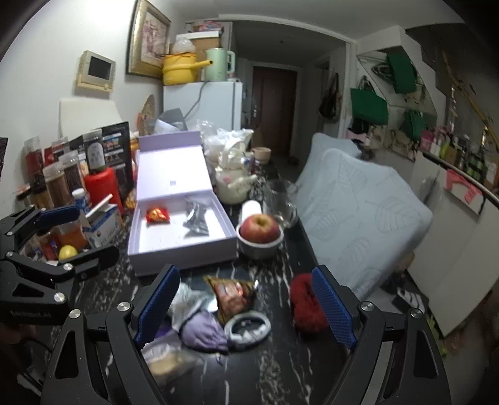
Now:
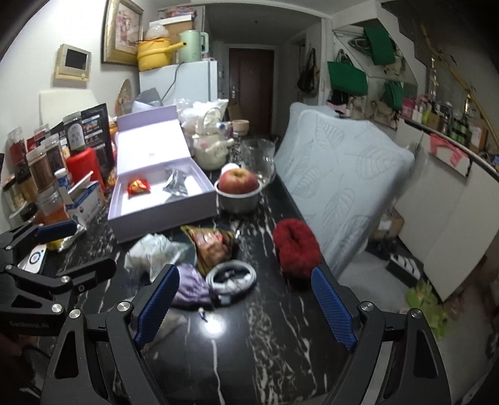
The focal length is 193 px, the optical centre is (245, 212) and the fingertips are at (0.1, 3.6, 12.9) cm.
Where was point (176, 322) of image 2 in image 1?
[194, 364]
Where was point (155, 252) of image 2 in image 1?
[177, 301]
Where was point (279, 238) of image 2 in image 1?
[296, 294]
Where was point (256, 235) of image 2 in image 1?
[273, 284]
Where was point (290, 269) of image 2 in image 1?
[303, 324]
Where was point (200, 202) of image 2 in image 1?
[221, 247]
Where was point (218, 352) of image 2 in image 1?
[230, 392]
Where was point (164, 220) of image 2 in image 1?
[183, 260]
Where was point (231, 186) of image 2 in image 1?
[253, 234]
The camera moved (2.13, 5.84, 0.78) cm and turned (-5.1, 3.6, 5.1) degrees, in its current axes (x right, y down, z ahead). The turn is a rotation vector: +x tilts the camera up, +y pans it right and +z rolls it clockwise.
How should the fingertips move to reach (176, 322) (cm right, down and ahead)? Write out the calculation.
In image 1: (194, 364)
Lens distortion: too large to triangulate
Estimated depth ≈ 21.0 cm
Right of the camera ≈ -9.0 cm
Down from the camera ≈ 14.3 cm
Offset = (right, down, depth) - fingertips = (-9.0, 14.3, 21.0) - (0.1, 3.6, 12.9) = (-9.1, 10.7, 8.1) cm
Would the fingertips close on that exact spot? no
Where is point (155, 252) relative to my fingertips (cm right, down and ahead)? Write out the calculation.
In image 1: (177, 301)
Lens distortion: too large to triangulate
Estimated depth ≈ 23.2 cm
Right of the camera ≈ -12.0 cm
Down from the camera ≈ 5.3 cm
Offset = (right, down, depth) - fingertips = (-12.0, 5.3, 23.2) - (0.1, 3.6, 12.9) = (-12.1, 1.7, 10.3) cm
Would the fingertips close on that exact spot? no
